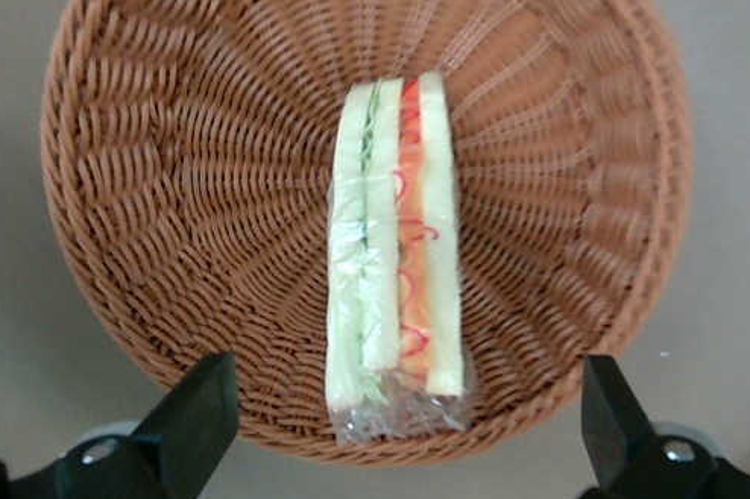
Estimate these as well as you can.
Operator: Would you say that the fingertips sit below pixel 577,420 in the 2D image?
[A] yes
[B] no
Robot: B
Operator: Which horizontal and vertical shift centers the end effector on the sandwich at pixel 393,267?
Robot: 1.2 centimetres left and 0.6 centimetres up
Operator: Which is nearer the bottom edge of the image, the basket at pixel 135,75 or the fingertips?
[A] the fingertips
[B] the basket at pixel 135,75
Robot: A
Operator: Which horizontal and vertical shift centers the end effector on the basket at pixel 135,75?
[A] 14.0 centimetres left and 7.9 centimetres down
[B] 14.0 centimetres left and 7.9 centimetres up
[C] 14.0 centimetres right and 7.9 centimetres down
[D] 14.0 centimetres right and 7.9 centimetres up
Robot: B
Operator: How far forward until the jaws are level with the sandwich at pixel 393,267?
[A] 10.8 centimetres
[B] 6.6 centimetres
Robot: B
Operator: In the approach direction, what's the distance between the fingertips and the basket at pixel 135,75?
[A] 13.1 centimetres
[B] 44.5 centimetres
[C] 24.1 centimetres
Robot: A
